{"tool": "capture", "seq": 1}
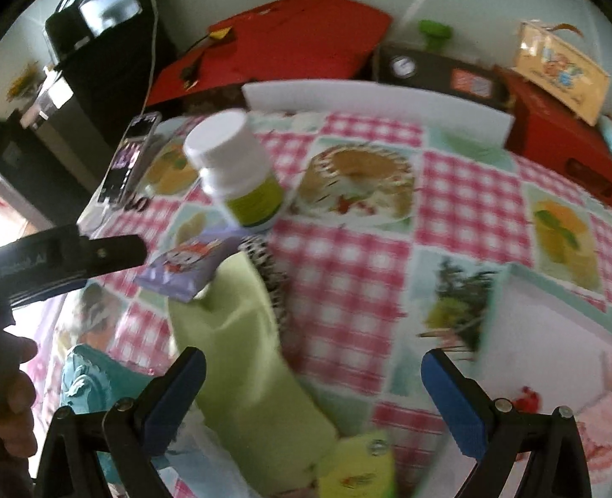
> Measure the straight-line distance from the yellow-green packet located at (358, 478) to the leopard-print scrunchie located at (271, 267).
14.0 centimetres
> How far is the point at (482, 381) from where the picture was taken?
13.1 centimetres
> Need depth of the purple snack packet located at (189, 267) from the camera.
16.7 centimetres
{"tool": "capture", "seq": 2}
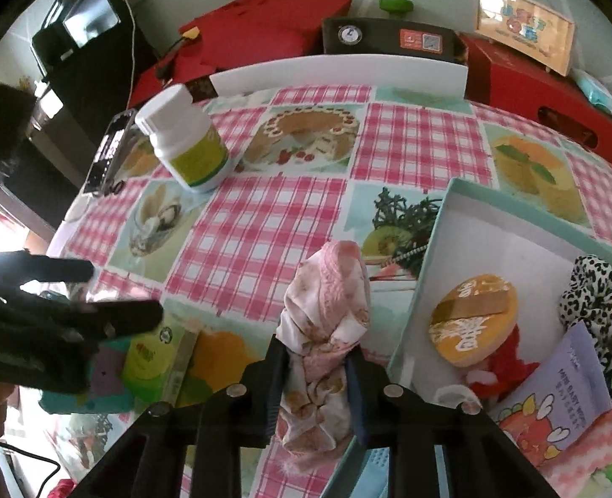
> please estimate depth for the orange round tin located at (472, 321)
9.5 centimetres
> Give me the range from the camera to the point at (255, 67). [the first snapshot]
33.0 centimetres
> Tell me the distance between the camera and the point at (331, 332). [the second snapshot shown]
10.0 centimetres
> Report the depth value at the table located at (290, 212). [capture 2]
19.7 centimetres
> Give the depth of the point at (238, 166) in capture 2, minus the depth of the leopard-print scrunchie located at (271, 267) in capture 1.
7.7 centimetres
